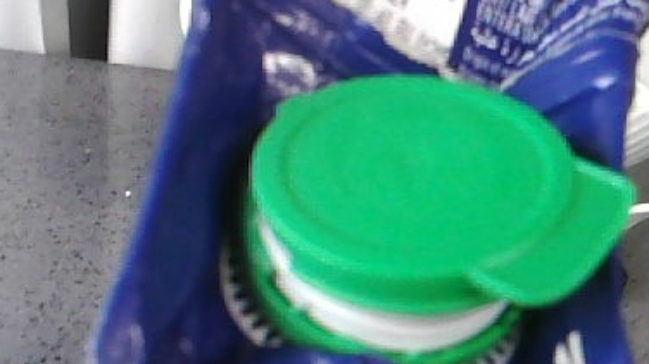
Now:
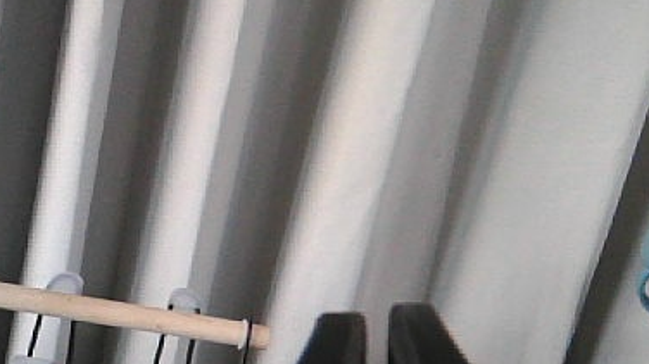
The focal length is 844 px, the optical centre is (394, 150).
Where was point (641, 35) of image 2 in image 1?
out of view
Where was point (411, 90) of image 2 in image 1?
out of view
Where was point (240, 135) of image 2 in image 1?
out of view
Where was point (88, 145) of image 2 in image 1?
out of view
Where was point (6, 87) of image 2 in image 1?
out of view
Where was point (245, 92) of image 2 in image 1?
out of view
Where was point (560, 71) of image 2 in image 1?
out of view
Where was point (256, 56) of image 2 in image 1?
out of view
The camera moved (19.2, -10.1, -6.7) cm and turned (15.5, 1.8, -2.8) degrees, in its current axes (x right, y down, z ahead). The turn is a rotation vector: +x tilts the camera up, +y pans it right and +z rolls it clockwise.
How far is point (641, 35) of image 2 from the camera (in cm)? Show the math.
Same point in image 1: out of view, so can't triangulate
Depth ≈ 59.7 cm
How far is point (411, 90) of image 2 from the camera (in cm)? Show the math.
Same point in image 1: out of view, so can't triangulate
Depth ≈ 58.5 cm
